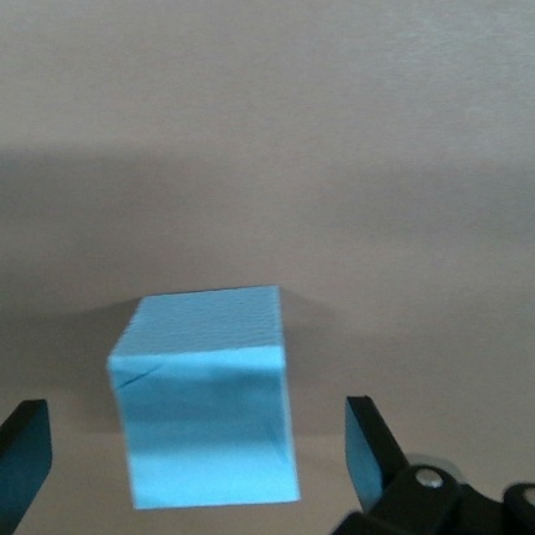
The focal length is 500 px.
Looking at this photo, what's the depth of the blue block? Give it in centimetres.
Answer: 16.0
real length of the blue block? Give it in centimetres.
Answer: 7.9
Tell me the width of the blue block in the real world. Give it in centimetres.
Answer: 5.4
